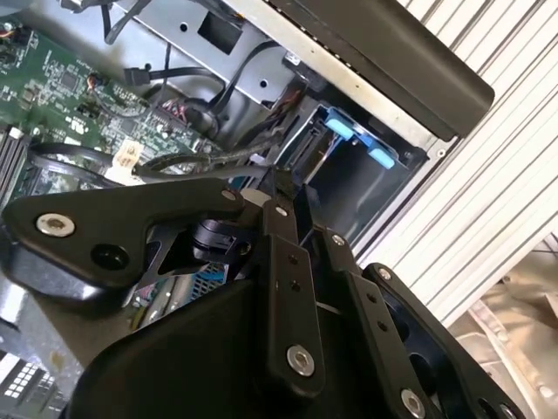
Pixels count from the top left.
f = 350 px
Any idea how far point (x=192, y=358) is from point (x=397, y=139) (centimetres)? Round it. Estimated: 17 centimetres.
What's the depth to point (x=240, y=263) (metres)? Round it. Close to 0.11 metres.
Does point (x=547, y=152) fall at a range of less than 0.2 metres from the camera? nope
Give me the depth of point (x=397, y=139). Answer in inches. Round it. Point (x=397, y=139) sits about 8 inches away.
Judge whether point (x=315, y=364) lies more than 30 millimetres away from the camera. yep
